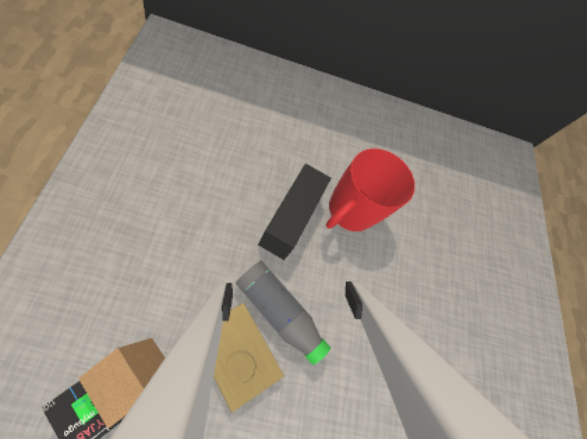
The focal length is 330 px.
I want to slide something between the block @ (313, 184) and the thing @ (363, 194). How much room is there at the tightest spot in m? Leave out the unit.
0.012
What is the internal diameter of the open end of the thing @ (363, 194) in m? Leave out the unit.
0.085
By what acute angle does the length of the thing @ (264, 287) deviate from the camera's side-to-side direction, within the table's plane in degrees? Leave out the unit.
46
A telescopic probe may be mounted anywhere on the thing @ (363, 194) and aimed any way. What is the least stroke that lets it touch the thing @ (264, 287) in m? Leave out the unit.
0.096
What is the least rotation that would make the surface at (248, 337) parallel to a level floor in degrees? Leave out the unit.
0
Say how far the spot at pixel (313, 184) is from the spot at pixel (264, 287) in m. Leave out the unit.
0.154
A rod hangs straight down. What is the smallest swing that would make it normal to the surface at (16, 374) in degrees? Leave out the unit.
0
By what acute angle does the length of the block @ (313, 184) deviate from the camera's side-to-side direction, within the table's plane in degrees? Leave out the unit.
64
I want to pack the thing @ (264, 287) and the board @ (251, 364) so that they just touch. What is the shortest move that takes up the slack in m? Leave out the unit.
0.007
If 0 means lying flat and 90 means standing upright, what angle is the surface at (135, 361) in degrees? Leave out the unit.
71
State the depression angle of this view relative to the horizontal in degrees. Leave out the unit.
60
